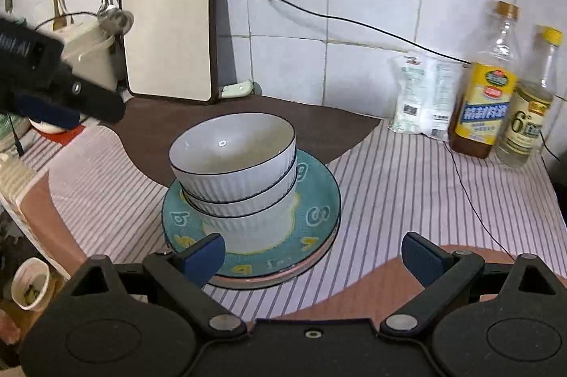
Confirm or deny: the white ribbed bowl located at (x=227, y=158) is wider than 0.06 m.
yep
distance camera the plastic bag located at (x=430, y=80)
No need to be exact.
0.46 m
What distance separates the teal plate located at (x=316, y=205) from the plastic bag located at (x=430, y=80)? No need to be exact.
0.29 m
